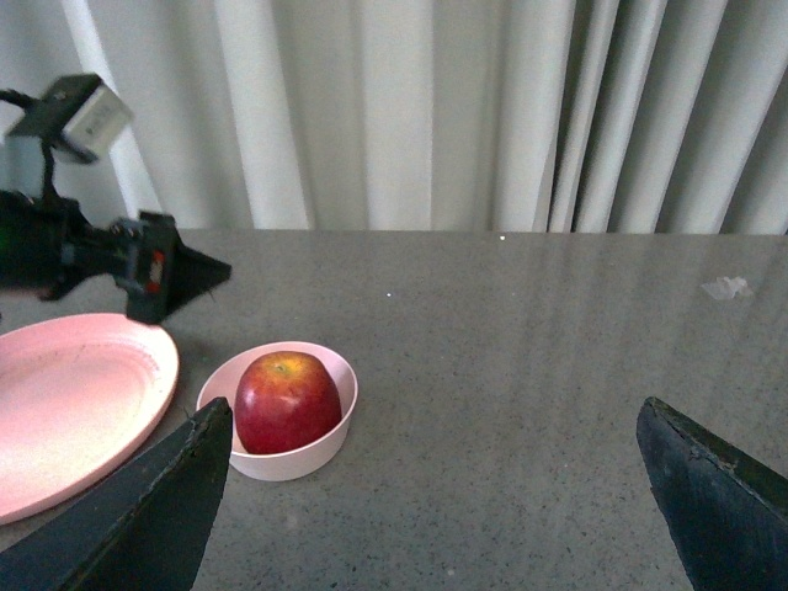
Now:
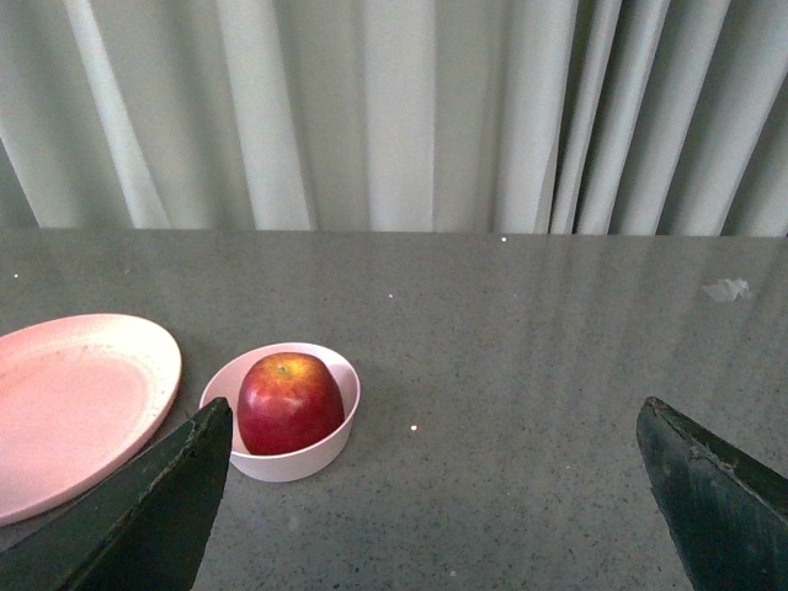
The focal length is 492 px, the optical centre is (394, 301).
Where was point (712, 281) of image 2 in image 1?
[710, 279]
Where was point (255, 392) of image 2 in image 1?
[252, 390]
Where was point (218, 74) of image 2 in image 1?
[216, 73]
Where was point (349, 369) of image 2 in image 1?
[346, 368]
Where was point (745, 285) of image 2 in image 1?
[744, 283]
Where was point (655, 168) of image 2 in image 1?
[654, 165]
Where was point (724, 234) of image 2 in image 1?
[723, 232]
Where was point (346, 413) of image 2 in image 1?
[343, 412]
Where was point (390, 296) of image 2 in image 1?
[389, 294]
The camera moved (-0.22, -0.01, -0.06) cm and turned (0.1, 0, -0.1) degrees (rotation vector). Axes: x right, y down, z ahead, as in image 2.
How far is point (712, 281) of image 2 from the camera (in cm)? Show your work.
Match in image 1: (710, 279)
Lens distortion: small
With the camera's turn undone = (710, 279) rotated by (-0.1, 0, 0.1) degrees = (710, 280)
Disparity in x = 710 - 712 = -2 px, too small to triangulate
Depth by eye ~ 61.5 cm
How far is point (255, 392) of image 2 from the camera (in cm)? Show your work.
Match in image 1: (252, 390)
Lens distortion: small
With the camera's turn undone = (252, 390) rotated by (-0.1, 0, 0.1) degrees = (252, 391)
Disparity in x = 252 - 255 = -3 px, too small to triangulate
Depth by eye ~ 34.6 cm
